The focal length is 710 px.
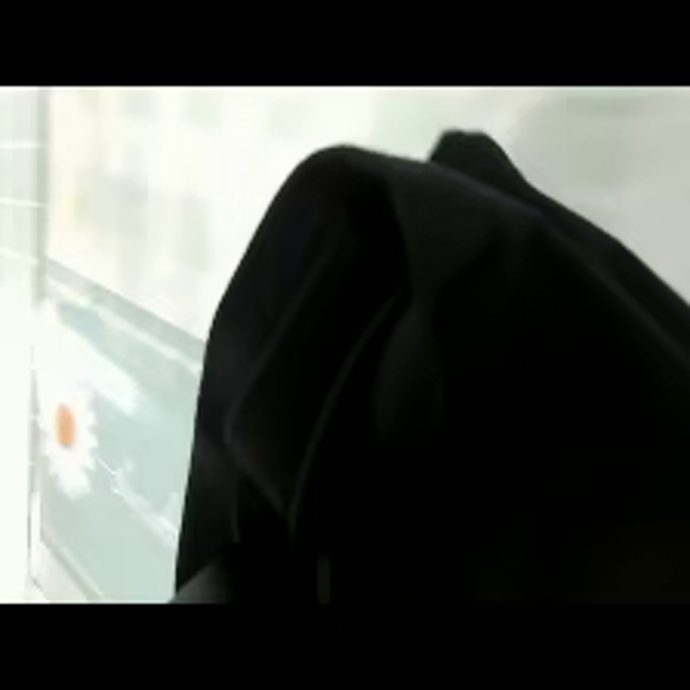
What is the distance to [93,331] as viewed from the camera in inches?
22.13

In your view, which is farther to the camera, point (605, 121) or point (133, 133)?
point (133, 133)

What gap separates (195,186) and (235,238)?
2.10 inches

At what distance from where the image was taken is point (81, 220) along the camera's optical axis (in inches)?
21.83

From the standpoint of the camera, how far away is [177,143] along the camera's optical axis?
0.43m

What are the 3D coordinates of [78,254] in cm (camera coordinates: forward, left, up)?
(56.6, 17.7, 10.4)

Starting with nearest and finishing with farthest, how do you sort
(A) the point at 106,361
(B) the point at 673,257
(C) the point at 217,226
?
(B) the point at 673,257, (C) the point at 217,226, (A) the point at 106,361

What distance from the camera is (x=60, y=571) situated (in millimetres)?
685

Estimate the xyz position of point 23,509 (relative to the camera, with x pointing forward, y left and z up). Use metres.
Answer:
(0.747, 0.292, -0.134)

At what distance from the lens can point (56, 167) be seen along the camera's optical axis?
577 millimetres

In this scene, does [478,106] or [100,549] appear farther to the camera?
[100,549]

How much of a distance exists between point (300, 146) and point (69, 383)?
0.36 metres

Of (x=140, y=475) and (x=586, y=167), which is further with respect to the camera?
(x=140, y=475)

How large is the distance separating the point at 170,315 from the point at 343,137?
18.9 cm

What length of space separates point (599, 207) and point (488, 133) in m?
0.05

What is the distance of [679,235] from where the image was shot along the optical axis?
0.698 ft

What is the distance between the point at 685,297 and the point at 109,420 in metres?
0.44

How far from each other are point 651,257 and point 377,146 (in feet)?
0.43

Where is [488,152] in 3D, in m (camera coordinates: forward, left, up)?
(0.262, -0.070, 0.086)

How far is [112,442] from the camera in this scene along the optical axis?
55.9 centimetres

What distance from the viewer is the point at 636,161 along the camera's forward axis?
220 mm

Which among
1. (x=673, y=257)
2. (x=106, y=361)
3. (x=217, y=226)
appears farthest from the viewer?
(x=106, y=361)

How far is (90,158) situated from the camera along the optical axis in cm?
52.8
